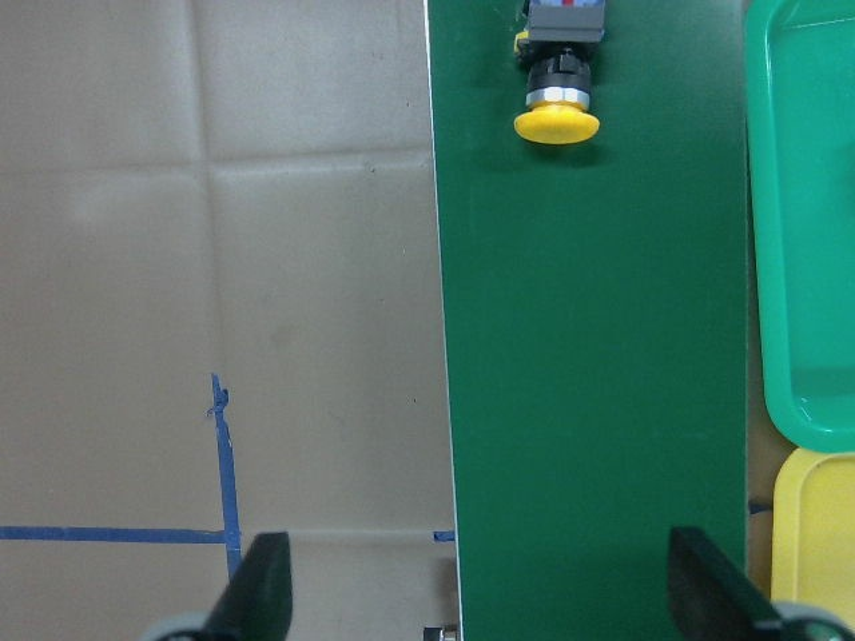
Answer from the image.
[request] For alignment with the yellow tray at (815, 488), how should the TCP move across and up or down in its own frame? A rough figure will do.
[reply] 22 centimetres to the right, 6 centimetres down
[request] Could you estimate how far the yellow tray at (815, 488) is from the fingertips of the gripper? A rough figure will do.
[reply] Roughly 31 centimetres
